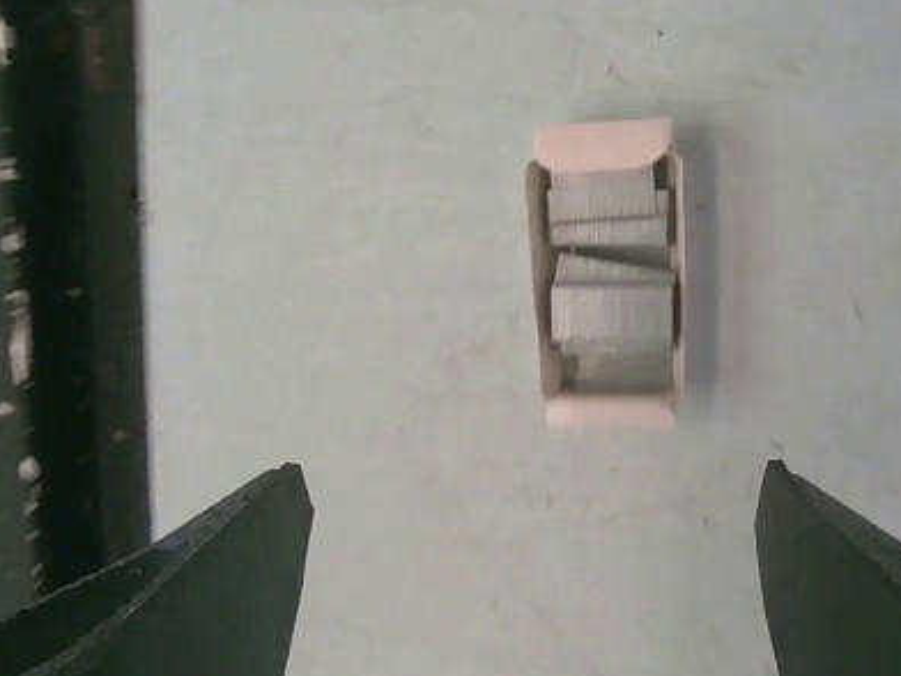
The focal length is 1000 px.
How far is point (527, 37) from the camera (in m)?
0.213
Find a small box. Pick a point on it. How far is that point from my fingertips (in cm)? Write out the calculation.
Where the fingertips would meet: at (528, 492), depth ≈ 14.9 cm
Small box: at (607, 392), depth ≈ 22.6 cm
Ahead = object depth - fingertip depth = 22.6 - 14.9 = 7.7 cm
Right of the fingertips ≈ 1.7 cm
Down from the fingertips ≈ -1.4 cm
Total distance = sqrt(ahead^2 + right^2 + down^2) = sqrt(7.7^2 + 1.7^2 + (-1.4)^2) = 8.0 cm
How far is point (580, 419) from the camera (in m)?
0.222
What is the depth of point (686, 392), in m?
0.229
